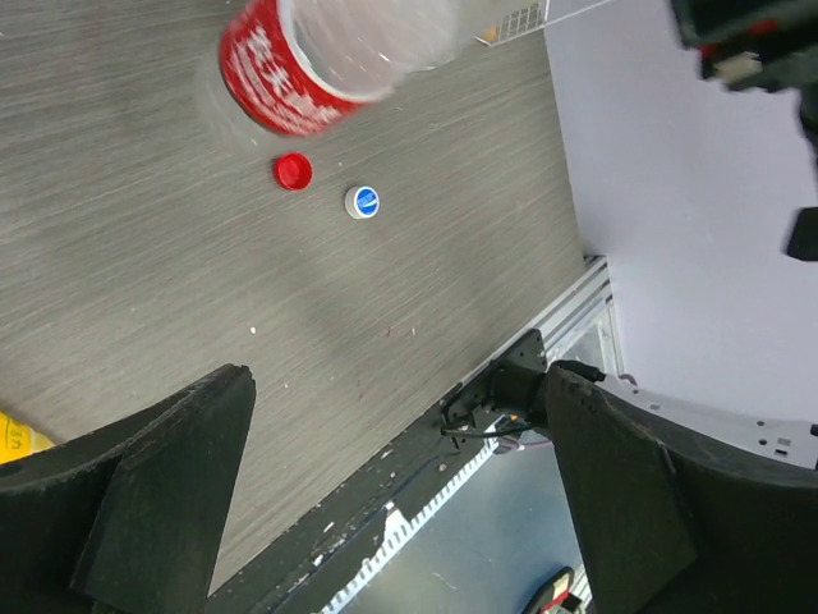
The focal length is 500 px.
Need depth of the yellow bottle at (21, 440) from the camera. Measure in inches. About 11.4 in.
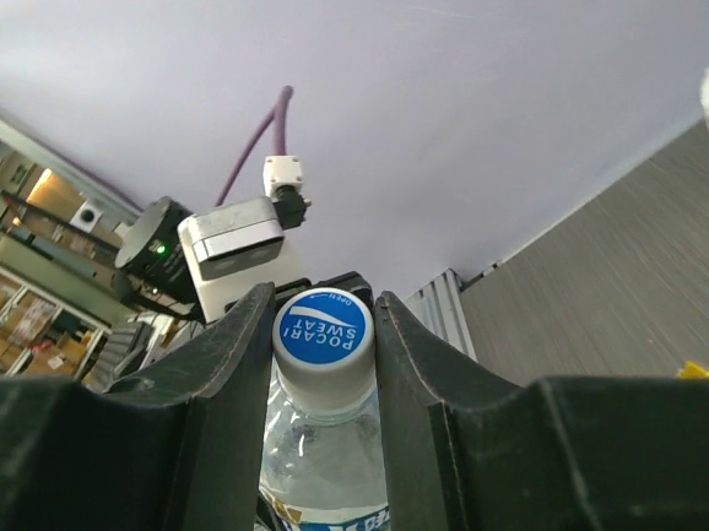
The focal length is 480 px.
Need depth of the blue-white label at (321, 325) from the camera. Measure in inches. About 5.2 in.
